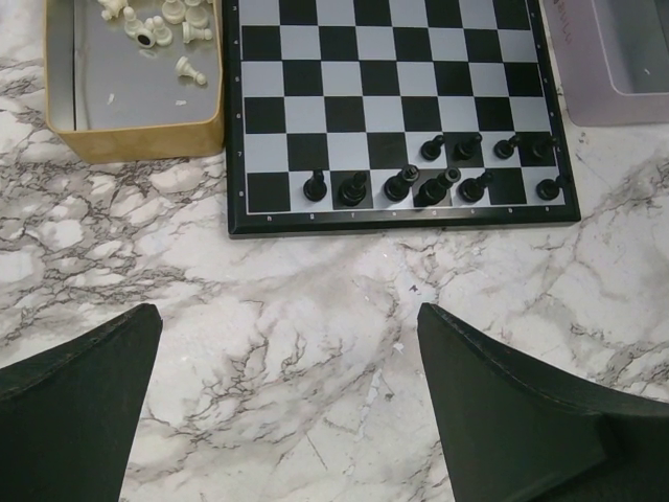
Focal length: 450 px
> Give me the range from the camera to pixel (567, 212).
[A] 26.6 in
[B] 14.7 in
[B] 14.7 in
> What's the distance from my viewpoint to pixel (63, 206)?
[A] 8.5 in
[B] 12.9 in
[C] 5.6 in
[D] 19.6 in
[B] 12.9 in
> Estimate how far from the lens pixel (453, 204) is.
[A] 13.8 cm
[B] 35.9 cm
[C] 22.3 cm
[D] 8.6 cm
[B] 35.9 cm
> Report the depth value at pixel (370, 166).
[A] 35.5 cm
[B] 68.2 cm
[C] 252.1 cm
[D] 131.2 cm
[A] 35.5 cm
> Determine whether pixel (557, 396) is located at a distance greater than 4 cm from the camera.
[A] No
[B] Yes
[B] Yes
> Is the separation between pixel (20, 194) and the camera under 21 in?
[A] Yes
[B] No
[A] Yes
